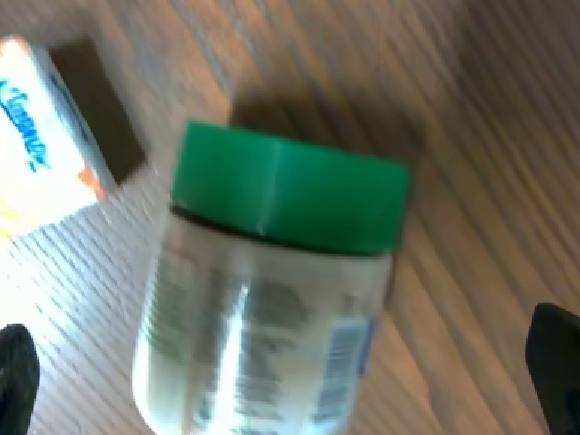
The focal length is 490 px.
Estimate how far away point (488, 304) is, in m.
0.19
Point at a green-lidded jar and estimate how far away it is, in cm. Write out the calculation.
Position in the image: (275, 198)
Opposite edges: (154, 273), (372, 326)
Size in pixels = √((372 − 154)² + (326 − 273)²) = 224 px
Real size ≈ 5.9 cm
Depth = focal length × real size ÷ size in pixels = 490 × 5.9 ÷ 224 = 12.9 cm
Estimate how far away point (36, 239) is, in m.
0.17
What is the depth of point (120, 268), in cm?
17.5
